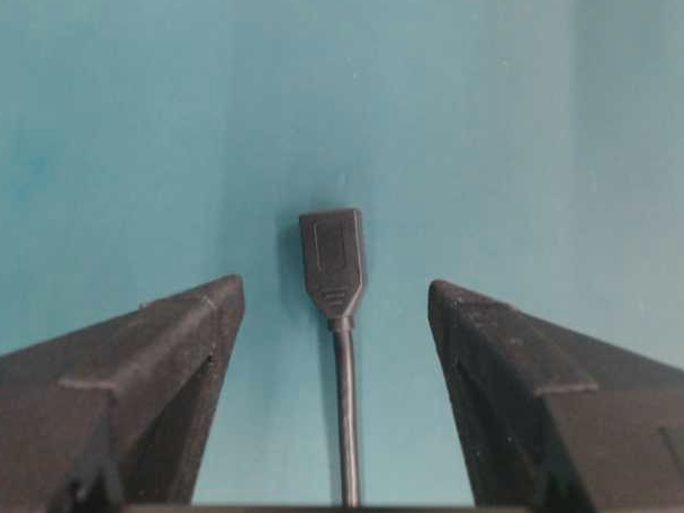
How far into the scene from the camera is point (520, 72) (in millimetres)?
237

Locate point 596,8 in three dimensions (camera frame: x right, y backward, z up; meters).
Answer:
(0.084, -0.238, 0.082)

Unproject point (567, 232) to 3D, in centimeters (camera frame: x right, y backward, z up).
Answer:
(7.4, -23.5, 0.8)

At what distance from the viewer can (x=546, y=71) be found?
237 millimetres

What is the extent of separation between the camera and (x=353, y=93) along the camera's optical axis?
23.5 centimetres

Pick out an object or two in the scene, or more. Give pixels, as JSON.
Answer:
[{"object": "thin cable", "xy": [347, 413]}, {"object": "socket", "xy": [334, 255]}]

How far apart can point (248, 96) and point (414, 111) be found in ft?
0.180

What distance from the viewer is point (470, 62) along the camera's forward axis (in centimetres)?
23.6

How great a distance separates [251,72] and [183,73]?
0.022 m

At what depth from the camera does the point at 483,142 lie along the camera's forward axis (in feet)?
0.773

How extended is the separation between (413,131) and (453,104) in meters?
0.016

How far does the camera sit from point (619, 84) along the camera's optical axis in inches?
9.37

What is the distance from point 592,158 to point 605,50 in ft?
0.119

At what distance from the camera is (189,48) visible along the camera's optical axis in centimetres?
23.4

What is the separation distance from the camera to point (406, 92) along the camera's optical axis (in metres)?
0.236
